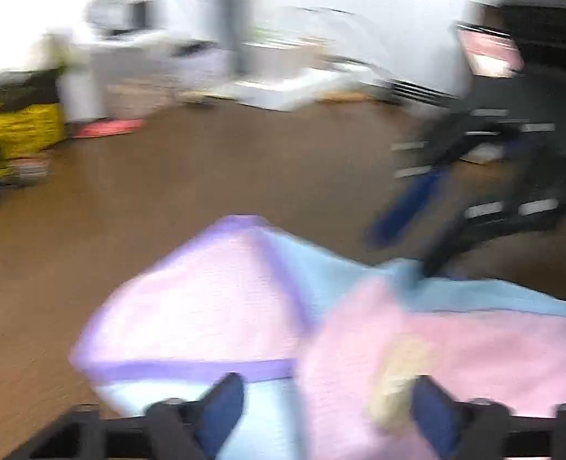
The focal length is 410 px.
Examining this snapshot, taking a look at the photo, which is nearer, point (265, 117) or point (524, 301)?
point (524, 301)

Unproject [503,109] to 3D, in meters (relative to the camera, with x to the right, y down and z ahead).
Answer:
(0.135, -0.080, 0.224)

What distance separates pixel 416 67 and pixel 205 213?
874 millimetres

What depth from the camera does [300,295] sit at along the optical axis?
236 mm

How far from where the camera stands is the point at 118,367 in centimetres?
20.2

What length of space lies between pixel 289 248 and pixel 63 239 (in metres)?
0.20

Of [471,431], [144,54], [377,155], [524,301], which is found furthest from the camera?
[144,54]

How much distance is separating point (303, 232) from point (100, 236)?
0.17m

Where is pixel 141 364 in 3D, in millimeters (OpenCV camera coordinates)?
(-77, 69, 203)

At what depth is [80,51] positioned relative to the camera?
0.47 m

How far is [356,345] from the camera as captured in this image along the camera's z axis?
0.20 m

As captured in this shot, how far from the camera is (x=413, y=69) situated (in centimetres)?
98.7

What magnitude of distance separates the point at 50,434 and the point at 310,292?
0.581ft

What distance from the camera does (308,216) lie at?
0.32 metres

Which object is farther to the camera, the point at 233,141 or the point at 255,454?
the point at 233,141

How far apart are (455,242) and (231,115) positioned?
0.41 metres

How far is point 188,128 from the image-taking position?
1.694 feet

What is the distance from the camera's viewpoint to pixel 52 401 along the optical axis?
0.615ft

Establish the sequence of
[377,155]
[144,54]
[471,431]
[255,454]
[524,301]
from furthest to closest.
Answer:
1. [144,54]
2. [377,155]
3. [524,301]
4. [255,454]
5. [471,431]

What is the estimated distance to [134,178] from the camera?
404 millimetres

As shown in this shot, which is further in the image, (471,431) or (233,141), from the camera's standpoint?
(233,141)

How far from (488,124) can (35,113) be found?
50.5 centimetres

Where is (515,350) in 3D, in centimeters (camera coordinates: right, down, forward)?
(12.3, 6.2, 18.6)
